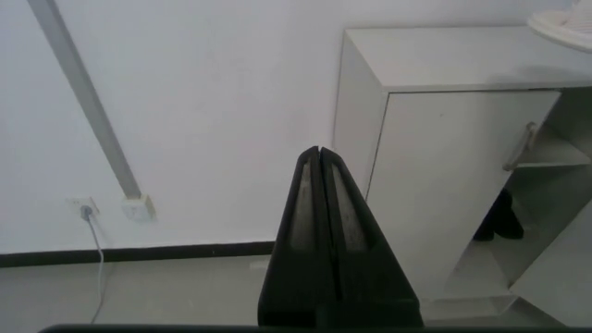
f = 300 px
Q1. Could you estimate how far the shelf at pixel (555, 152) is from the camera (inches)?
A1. Approximately 24.6 in

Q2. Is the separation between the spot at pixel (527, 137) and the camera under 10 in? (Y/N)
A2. N

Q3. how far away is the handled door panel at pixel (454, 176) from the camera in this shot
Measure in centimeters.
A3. Approximately 49.2 cm

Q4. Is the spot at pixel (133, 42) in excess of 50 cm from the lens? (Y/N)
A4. Y

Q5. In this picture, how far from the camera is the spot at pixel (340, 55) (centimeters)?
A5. Approximately 63.3 cm

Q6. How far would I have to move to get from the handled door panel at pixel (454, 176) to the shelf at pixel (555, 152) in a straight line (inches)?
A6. Approximately 12.6 in

